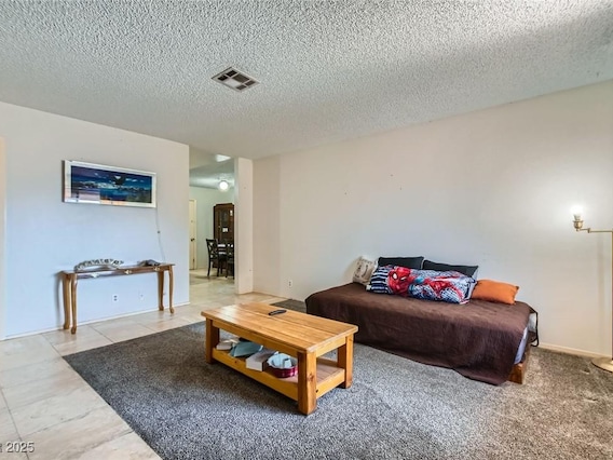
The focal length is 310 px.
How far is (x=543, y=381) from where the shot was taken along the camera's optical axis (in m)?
2.35

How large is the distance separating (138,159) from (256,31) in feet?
9.94

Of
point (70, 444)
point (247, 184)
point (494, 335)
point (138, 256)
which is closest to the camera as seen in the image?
point (70, 444)

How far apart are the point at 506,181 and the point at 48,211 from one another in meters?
5.10

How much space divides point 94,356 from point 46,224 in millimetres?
1777

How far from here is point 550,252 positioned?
300 centimetres

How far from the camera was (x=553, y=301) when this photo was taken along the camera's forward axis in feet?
9.80

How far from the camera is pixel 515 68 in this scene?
2551 millimetres

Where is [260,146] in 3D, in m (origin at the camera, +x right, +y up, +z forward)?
(-0.71, 1.31, 4.95)

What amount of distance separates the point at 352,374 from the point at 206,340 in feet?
4.18

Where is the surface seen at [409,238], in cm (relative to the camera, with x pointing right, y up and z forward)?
(132, -10, 397)

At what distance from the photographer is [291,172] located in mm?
5306

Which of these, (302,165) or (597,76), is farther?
(302,165)

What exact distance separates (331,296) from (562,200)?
2.48 metres

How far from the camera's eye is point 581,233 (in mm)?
2854

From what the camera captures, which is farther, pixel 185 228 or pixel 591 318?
pixel 185 228

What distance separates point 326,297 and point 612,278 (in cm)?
262

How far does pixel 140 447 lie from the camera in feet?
5.76

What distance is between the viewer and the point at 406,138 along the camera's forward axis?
4.00 m

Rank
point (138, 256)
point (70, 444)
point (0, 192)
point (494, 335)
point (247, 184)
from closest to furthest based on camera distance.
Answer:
point (70, 444) → point (494, 335) → point (0, 192) → point (138, 256) → point (247, 184)

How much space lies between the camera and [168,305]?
15.6 ft

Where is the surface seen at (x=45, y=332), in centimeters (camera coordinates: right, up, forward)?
(-292, -114, 365)

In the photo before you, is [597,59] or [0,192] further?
[0,192]
